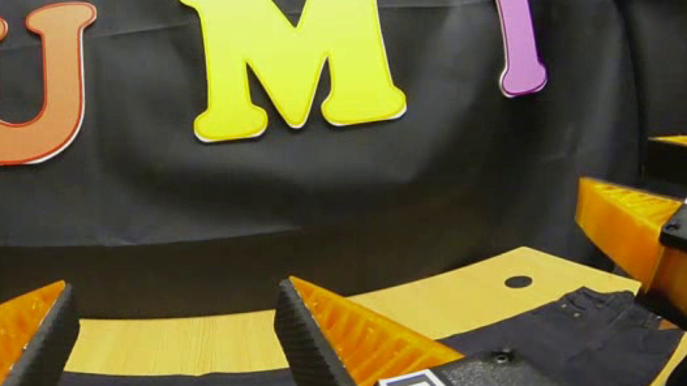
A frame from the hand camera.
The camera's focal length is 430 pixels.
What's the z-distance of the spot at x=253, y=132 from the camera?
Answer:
61.8 cm
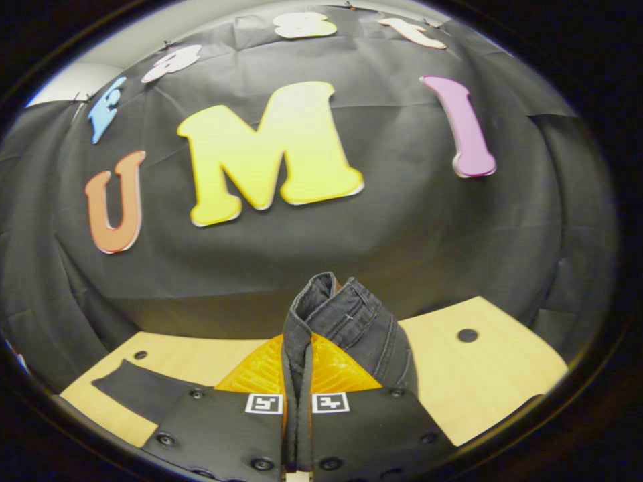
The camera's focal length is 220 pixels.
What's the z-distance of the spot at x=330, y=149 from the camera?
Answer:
41.0 cm
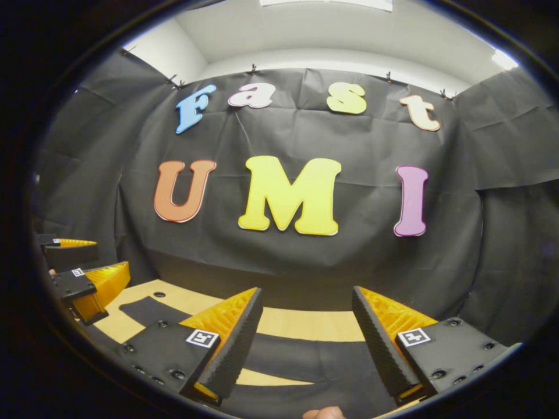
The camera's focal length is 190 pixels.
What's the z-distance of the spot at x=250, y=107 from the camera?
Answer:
73.0 cm
